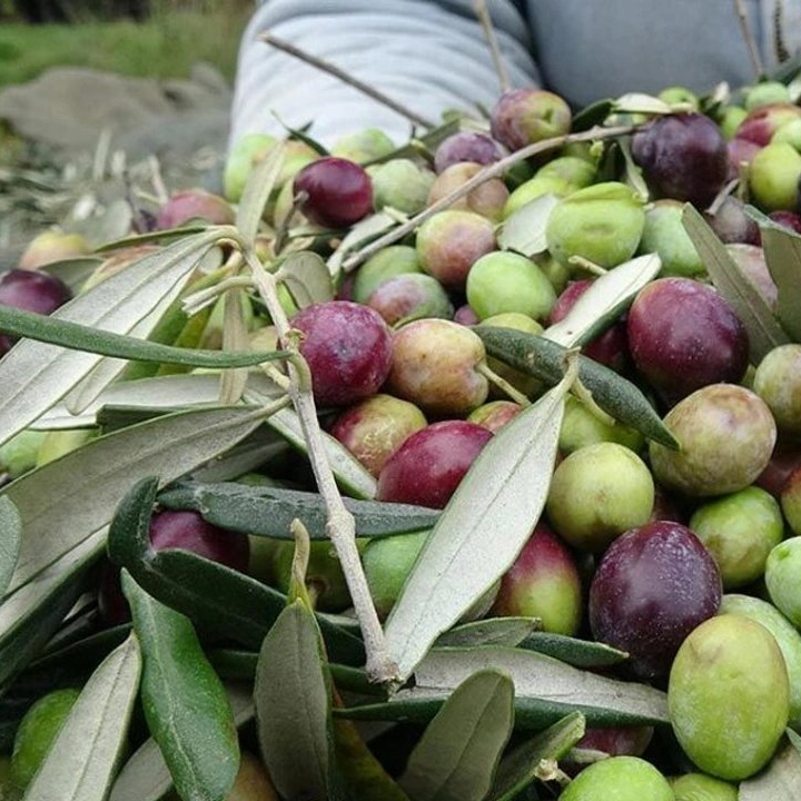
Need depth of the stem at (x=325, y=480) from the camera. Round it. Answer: 7in
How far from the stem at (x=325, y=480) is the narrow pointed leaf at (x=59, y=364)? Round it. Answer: 2in
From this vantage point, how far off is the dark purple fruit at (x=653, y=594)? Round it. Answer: 7in
